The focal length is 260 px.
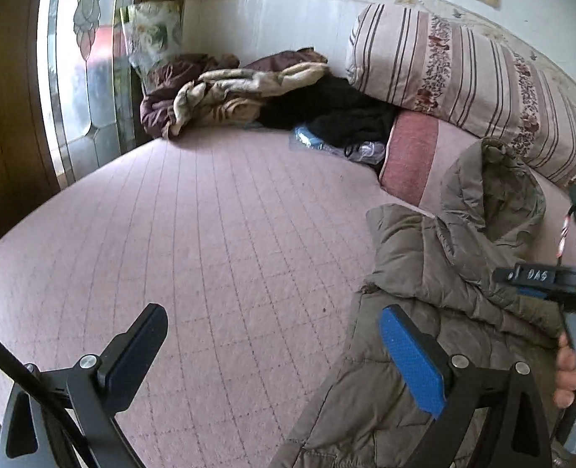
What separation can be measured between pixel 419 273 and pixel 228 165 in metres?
0.399

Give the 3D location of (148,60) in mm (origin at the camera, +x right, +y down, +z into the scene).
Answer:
(-464, -593, 634)

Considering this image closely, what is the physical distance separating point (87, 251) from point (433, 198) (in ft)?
2.230

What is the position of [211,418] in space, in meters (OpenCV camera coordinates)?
(-0.061, 0.155, 0.168)

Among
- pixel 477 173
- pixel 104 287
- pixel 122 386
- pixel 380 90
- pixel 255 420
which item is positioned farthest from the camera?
pixel 380 90

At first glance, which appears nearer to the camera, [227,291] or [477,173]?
[227,291]

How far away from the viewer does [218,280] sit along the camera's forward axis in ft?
0.940

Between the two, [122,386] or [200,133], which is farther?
[200,133]

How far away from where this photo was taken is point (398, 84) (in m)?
0.517

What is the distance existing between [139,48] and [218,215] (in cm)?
73.5

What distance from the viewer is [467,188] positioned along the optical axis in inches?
16.05

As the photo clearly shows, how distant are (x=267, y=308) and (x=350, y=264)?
139 mm

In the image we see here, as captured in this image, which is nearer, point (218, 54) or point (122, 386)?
point (122, 386)

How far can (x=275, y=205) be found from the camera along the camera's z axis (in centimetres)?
42.6

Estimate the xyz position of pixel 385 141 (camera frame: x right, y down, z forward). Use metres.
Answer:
(0.258, -0.241, 0.613)

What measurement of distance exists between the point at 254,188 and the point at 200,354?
309 millimetres

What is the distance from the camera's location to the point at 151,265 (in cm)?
28.2

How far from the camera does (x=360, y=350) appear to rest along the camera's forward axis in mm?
207

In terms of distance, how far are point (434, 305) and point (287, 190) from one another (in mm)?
314

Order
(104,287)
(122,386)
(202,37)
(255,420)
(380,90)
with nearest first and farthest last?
1. (122,386)
2. (255,420)
3. (104,287)
4. (380,90)
5. (202,37)

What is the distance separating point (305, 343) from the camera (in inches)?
9.73

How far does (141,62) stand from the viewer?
0.626m

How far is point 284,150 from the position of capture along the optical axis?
57.8 centimetres
